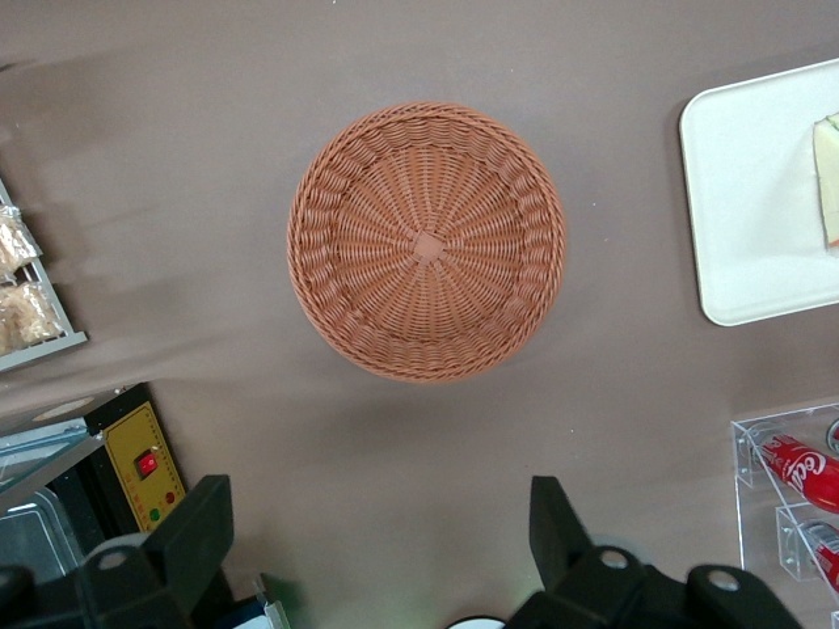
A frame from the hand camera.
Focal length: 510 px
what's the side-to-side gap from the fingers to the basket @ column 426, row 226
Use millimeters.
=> Right 19 millimetres
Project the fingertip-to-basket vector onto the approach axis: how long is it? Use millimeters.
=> 424 millimetres
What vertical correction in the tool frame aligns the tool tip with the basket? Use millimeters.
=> Up 90 millimetres
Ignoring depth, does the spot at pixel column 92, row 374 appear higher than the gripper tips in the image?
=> Yes
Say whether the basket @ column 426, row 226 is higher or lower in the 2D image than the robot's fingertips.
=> Higher
